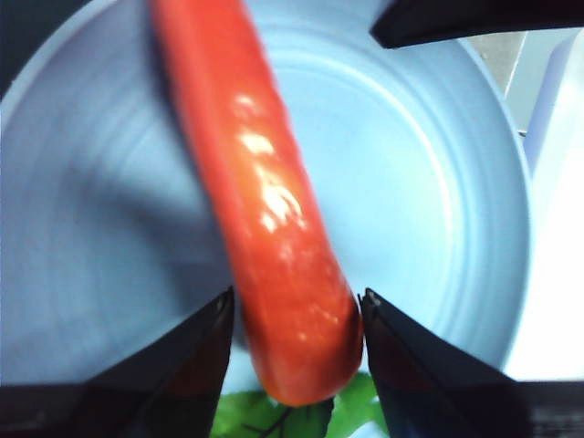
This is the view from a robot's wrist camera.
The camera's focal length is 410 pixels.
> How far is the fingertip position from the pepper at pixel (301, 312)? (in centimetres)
1.3
